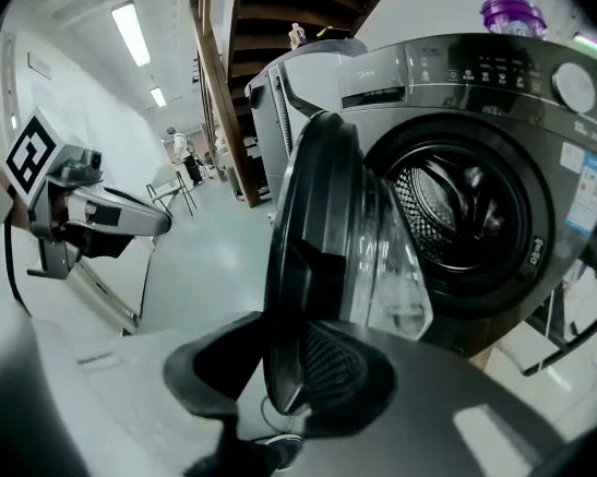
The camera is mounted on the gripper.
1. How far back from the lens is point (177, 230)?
It's 69.3 in away.
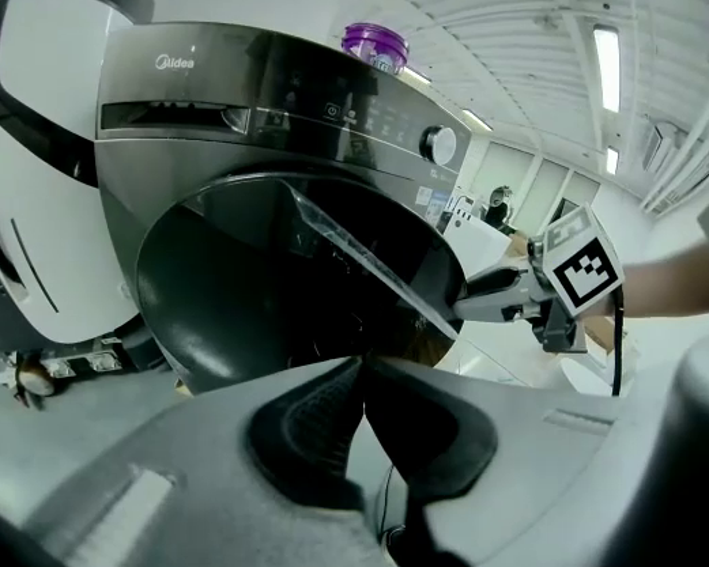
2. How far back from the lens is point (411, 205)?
It's 13.6 in away.
